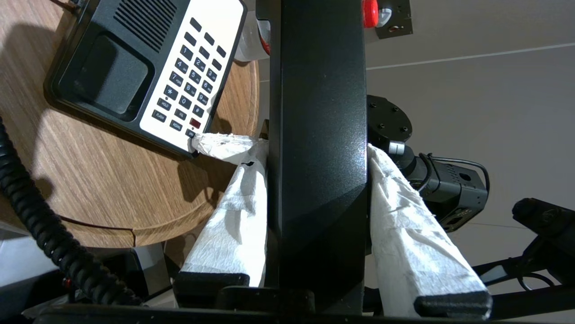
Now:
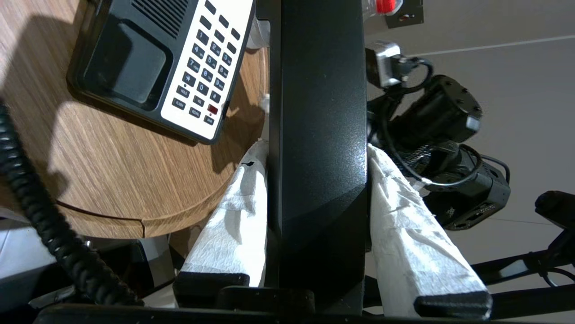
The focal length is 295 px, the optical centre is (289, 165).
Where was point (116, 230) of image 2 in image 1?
[107, 240]
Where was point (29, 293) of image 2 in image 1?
[22, 303]
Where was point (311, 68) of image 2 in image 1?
moved
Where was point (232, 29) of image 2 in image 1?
[218, 46]
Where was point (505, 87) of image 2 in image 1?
[492, 95]
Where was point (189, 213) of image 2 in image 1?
[180, 223]
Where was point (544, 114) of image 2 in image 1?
[530, 121]
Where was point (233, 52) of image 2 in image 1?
[218, 68]
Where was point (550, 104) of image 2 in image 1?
[536, 111]
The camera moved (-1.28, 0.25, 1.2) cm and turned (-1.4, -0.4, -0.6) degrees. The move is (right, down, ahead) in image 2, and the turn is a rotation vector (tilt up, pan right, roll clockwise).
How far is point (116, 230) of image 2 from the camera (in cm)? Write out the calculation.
Same point in image 1: (107, 240)
Lens distortion: small
With the camera's turn undone = (107, 240) rotated by (1.4, 0.4, 0.6) degrees = (110, 230)
Disparity in x = 110 - 116 = -6 px, too small to triangulate
Depth: about 26.0 cm
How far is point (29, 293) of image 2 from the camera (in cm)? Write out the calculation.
Same point in image 1: (22, 303)
Lens distortion: small
With the camera's turn undone = (22, 303) rotated by (1.4, 0.4, 0.6) degrees = (27, 291)
Disparity in x = 27 - 29 = -2 px, too small to triangulate
Depth: about 47.8 cm
